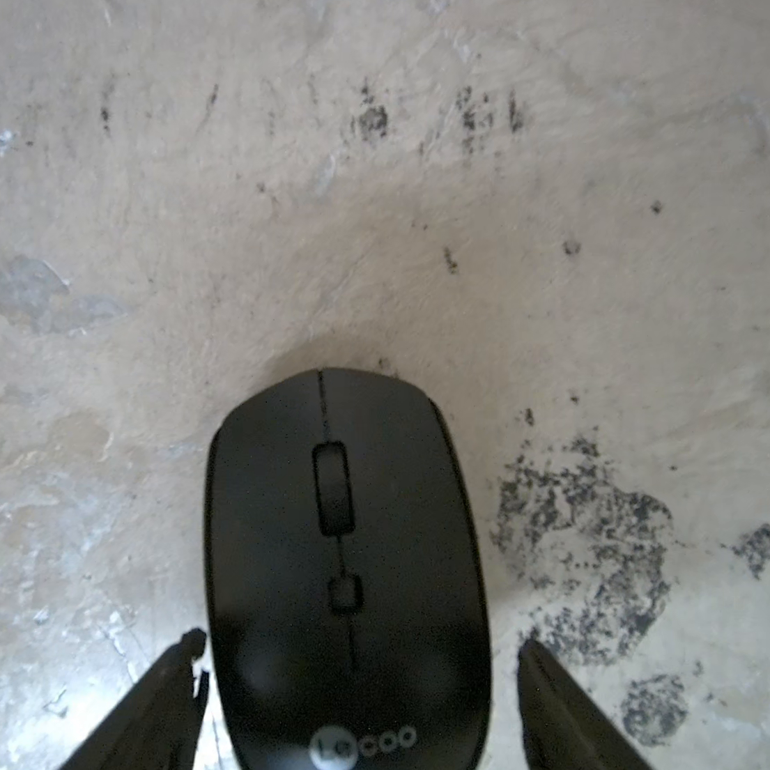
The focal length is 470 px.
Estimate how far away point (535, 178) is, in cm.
11.7
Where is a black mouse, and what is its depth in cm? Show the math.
Pixel: (343, 555)
Edges: (209, 609), (482, 583)
Apparent span = sqrt((482 - 209)^2 + (609 - 583)^2) = 274 px
True span: about 5.4 cm
Distance from the camera = focal length * true span / apparent span = 470 * 5.4 / 274 = 9.3 cm
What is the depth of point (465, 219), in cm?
11.7
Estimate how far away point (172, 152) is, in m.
0.112
